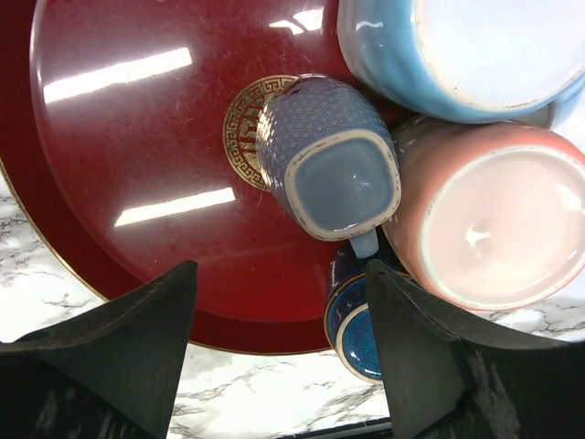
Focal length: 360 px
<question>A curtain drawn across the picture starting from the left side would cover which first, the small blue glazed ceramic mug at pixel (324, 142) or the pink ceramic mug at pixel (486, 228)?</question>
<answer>the small blue glazed ceramic mug</answer>
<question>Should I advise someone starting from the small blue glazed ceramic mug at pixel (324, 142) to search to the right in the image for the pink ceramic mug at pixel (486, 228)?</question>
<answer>yes</answer>
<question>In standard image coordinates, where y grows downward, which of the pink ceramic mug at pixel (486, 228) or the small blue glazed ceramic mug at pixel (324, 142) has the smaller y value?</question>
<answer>the small blue glazed ceramic mug</answer>
